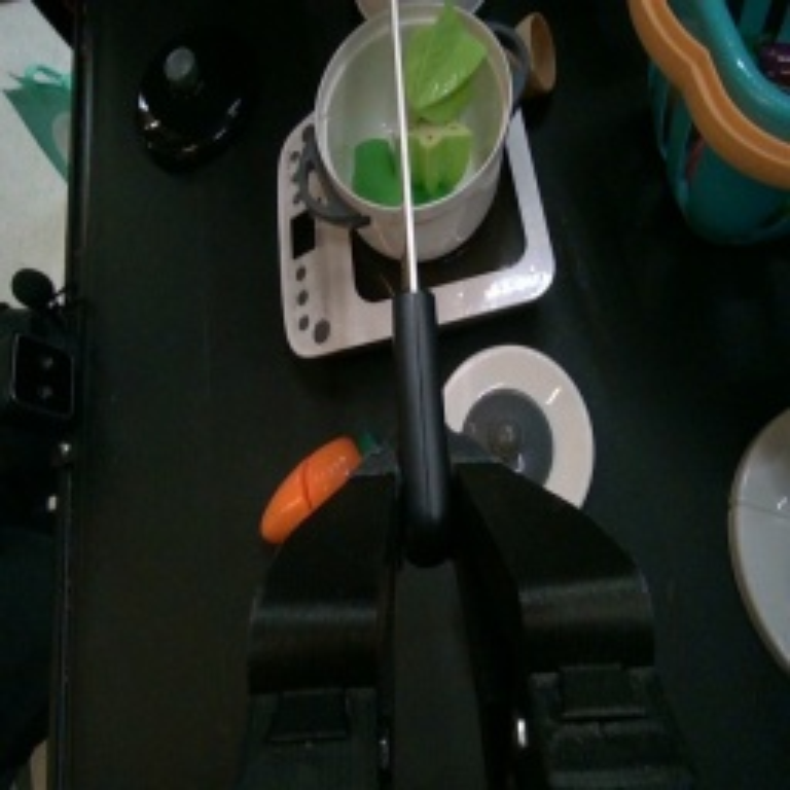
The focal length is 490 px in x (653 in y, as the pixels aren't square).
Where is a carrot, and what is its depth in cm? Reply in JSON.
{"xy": [316, 489], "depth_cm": 35.2}
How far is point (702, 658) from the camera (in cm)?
30.8
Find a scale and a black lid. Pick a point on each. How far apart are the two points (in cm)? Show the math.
Scale: pixel (510, 273), depth ≈ 37.2 cm
Black lid: pixel (186, 112), depth ≈ 52.5 cm
Offset in the image plane ≈ 35.5 cm
Depth offset = 52.5 - 37.2 = 15.3 cm
Distance = √(offset in the image plane² + depth offset²) = √(35.5² + 15.3²) = 38.7 cm
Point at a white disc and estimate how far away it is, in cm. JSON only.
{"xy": [516, 408], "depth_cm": 36.7}
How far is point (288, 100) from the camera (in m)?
0.529
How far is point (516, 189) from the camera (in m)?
0.393
